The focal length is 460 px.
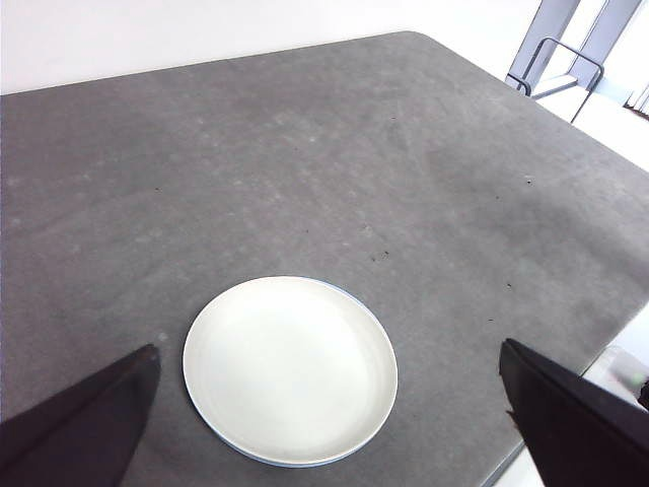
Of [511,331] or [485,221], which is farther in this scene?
[485,221]

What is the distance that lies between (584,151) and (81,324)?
0.889 metres

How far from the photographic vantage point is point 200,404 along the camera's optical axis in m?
0.413

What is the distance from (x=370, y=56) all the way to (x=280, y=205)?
546 millimetres

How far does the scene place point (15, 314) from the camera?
0.446 metres

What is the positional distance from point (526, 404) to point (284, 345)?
390mm

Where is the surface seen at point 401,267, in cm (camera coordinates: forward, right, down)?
(58.5, 8.8, 3.0)

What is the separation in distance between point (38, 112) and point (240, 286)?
1.415 ft

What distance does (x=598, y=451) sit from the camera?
0.083 metres

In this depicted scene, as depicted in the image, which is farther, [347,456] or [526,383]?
[347,456]

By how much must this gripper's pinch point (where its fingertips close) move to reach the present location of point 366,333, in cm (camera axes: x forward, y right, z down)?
(36.9, 3.6, 6.6)

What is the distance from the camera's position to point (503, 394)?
489 mm

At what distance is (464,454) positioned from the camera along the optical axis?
436mm

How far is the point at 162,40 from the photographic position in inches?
30.85

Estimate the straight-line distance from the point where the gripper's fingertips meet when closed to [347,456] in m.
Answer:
0.335

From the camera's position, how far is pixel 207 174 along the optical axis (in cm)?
64.1

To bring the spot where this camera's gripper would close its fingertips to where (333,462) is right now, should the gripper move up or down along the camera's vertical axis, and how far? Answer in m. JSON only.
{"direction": "down", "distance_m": 0.164}

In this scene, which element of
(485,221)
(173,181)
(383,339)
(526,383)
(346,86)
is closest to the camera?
(526,383)

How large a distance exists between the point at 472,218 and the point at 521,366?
0.602 metres

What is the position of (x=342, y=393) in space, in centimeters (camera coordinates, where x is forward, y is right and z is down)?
(45.5, 1.0, 14.7)

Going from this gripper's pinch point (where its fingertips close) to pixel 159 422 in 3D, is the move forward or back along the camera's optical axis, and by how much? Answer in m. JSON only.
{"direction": "forward", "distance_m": 0.281}

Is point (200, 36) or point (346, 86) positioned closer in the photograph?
point (200, 36)

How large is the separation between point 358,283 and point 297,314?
89 millimetres

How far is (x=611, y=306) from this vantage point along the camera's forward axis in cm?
61.1

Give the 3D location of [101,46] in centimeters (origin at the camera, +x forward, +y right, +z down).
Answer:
(72.5, -36.1, -31.0)

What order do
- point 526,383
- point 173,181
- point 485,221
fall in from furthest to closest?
point 485,221
point 173,181
point 526,383

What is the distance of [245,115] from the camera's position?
76.0 centimetres
